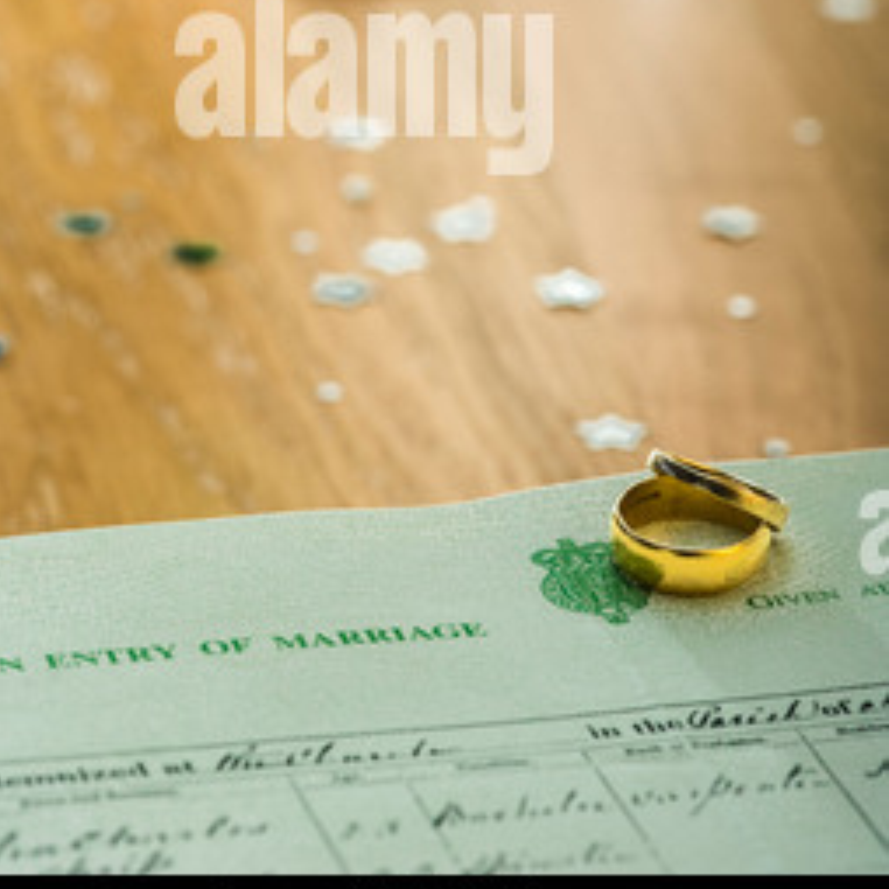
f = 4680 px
Estimate the distance from the camera to the gold ring near (684, 558). No need to be exact. Answer in a sentence. -> The gold ring near (684, 558) is at a depth of 62 centimeters.
Now determine: the point at (285, 463) or the point at (810, 40), which is farther from the camera? Answer in a sentence. -> Comparing the point at (810, 40) and the point at (285, 463), the more distant object is the point at (810, 40).
The point at (512, 547) is how far from the camera? No need to be exact. Answer in a sentence. -> The point at (512, 547) appears at a camera distance of 64 centimeters.
Depth of the point at (572, 666) from the viewer? No need to be exact. Answer in a sentence. -> The depth at the point at (572, 666) is 61 centimeters.
